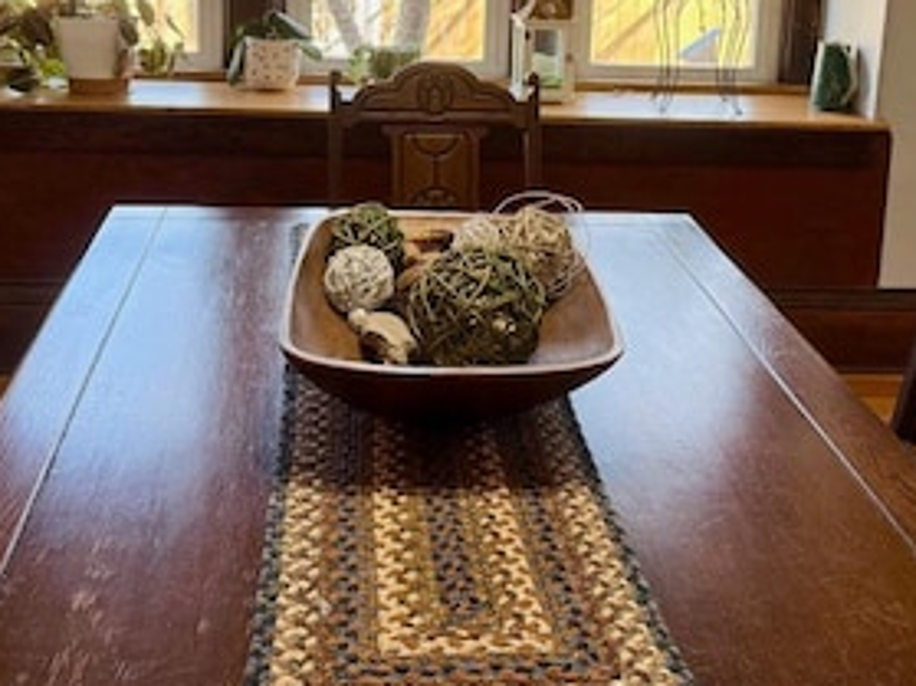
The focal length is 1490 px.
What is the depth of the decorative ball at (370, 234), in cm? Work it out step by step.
Endpoints: (330, 239), (406, 239)
Physical size ≈ 8.9 cm
Size in the image = 406 - 330 = 76 px
Depth = focal length · physical size / size in the image = 1490 · 8.9 / 76 = 174.5 cm
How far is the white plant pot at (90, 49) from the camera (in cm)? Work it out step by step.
Endpoints: (90, 13), (90, 96)
Physical size ≈ 20.5 cm
Size in the image = 96 - 13 = 83 px
Depth = focal length · physical size / size in the image = 1490 · 20.5 / 83 = 368.0 cm
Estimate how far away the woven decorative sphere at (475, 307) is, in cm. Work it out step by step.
Endpoints: (403, 304), (547, 304)
Physical size ≈ 13.9 cm
Size in the image = 547 - 403 = 144 px
Depth = focal length · physical size / size in the image = 1490 · 13.9 / 144 = 143.8 cm
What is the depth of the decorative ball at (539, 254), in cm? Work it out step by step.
Endpoints: (497, 213), (560, 299)
Physical size ≈ 12.1 cm
Size in the image = √((560 - 497)² + (299 - 213)²) = 107 px
Depth = focal length · physical size / size in the image = 1490 · 12.1 / 107 = 168.5 cm
